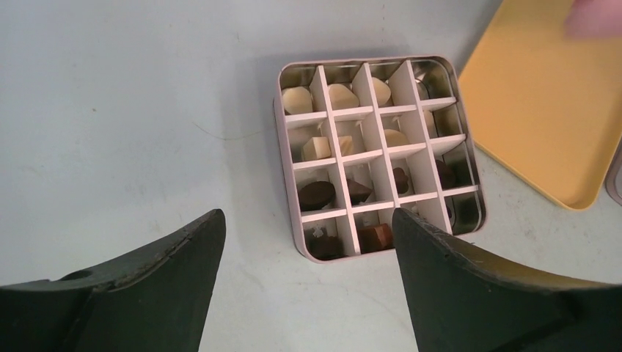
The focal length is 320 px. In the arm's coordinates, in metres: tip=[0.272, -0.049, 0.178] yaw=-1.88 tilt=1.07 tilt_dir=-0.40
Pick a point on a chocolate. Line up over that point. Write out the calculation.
Chocolate: pixel (316, 194)
Where the gripper would land: (282, 225)
Error right in the image ≈ 0.031 m
Error up in the image ≈ 0.029 m
Image right, in the arm's axes = (cos(yaw), sin(yaw)) = (cos(-1.88), sin(-1.88)) = (-0.304, -0.953)
Image up, in the arm's axes = (-sin(yaw), cos(yaw)) = (0.953, -0.304)
Move = error right · image right + error up · image up = 0.031 · (-0.304, -0.953) + 0.029 · (0.953, -0.304) = (0.018, -0.038) m
Target = tip + move = (0.272, -0.049) + (0.018, -0.038) = (0.290, -0.087) m
Length of the move = √(0.018² + (-0.038)²) = 0.042 m
Lined up to begin with (within 0.02 m)? 0.042 ≥ 0.02, so no
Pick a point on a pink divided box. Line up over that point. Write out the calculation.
Pink divided box: pixel (422, 110)
Where the gripper would land: (282, 225)
Error right in the image ≈ 0.129 m
Error up in the image ≈ 0.107 m
Image right, in the arm's axes = (cos(yaw), sin(yaw)) = (cos(-1.88), sin(-1.88)) = (-0.304, -0.953)
Image up, in the arm's axes = (-sin(yaw), cos(yaw)) = (0.953, -0.304)
Move = error right · image right + error up · image up = 0.129 · (-0.304, -0.953) + 0.107 · (0.953, -0.304) = (0.063, -0.155) m
Target = tip + move = (0.272, -0.049) + (0.063, -0.155) = (0.335, -0.204) m
Length of the move = √(0.063² + (-0.155)²) = 0.167 m
Lined up to begin with (within 0.02 m)? 0.167 ≥ 0.02, so no
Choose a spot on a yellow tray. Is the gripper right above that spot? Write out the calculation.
Yellow tray: pixel (540, 78)
Where the gripper would land: (282, 225)
Error right in the image ≈ 0.332 m
Error up in the image ≈ 0.187 m
Image right, in the arm's axes = (cos(yaw), sin(yaw)) = (cos(-1.88), sin(-1.88)) = (-0.304, -0.953)
Image up, in the arm's axes = (-sin(yaw), cos(yaw)) = (0.953, -0.304)
Move = error right · image right + error up · image up = 0.332 · (-0.304, -0.953) + 0.187 · (0.953, -0.304) = (0.077, -0.373) m
Target = tip + move = (0.272, -0.049) + (0.077, -0.373) = (0.349, -0.422) m
Length of the move = √(0.077² + (-0.373)²) = 0.381 m
Lined up (within 0.02 m)? 0.381 ≥ 0.02, so no
